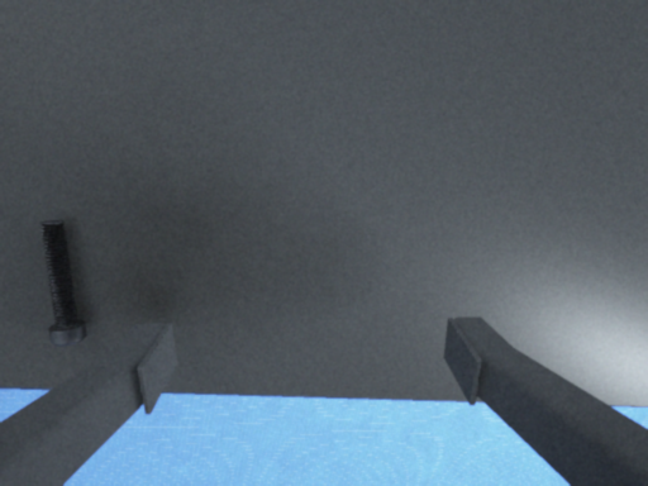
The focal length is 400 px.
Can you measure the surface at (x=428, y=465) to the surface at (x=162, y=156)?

About 129.8 cm.

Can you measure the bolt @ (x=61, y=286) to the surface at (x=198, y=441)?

About 94.9 cm.

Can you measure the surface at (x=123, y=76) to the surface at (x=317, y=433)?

About 105.8 cm.

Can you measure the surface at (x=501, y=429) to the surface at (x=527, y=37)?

About 135.9 cm.

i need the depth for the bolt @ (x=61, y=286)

About 11.5 cm.

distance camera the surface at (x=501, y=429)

About 124.5 cm.

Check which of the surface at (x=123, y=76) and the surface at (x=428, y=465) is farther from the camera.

The surface at (x=428, y=465).

